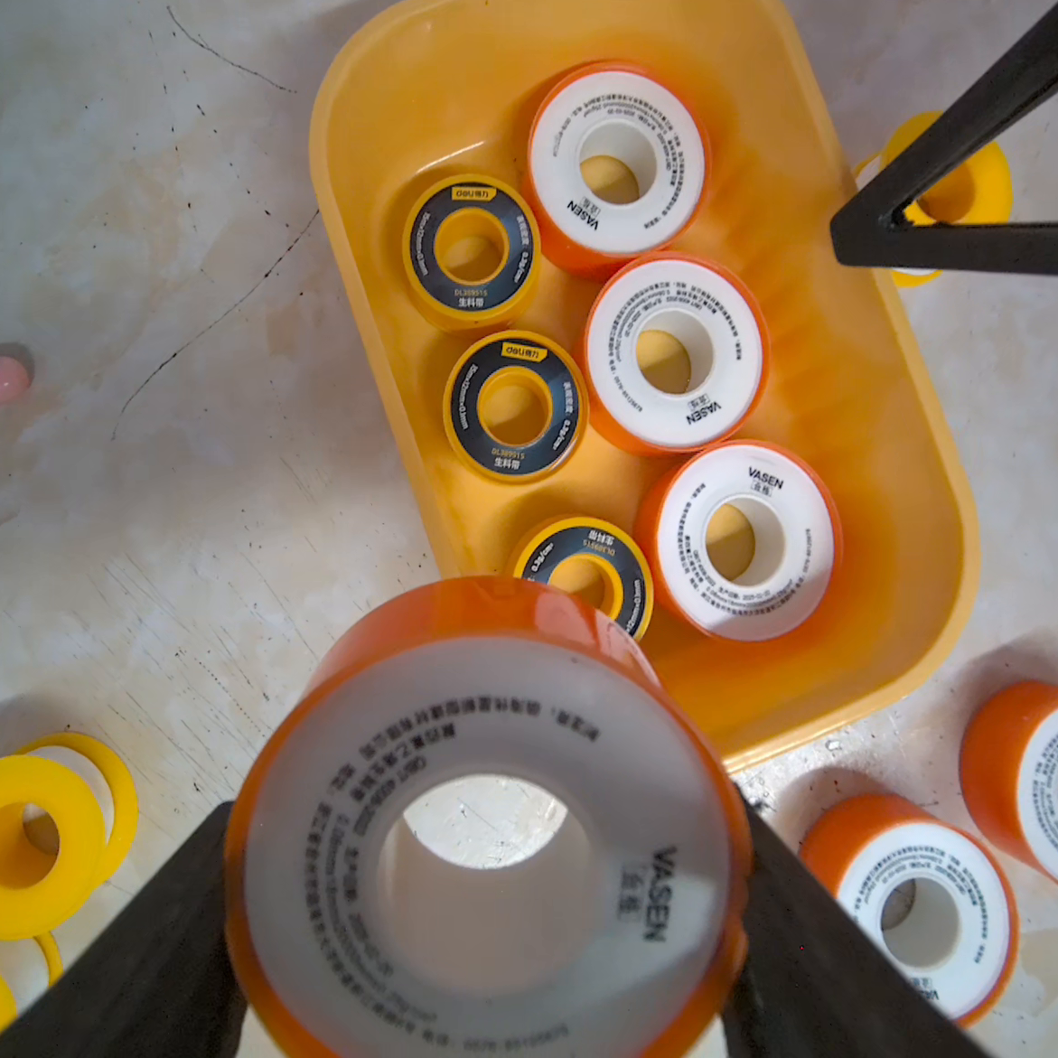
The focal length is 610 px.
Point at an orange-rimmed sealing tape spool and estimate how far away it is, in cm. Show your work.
Pixel: (397, 950)
Endpoints: (231, 817), (745, 817)
Apparent size = 745 - 231 = 514 px
Real size ≈ 6.8 cm
Depth = focal length × real size / apparent size = 610 × 6.8 / 514 = 8.1 cm
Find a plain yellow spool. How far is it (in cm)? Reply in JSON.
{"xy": [11, 890], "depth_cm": 20.3}
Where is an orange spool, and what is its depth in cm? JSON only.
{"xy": [909, 875], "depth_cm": 21.8}
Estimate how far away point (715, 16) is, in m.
0.21
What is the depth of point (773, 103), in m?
0.21
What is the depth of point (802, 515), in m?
0.22
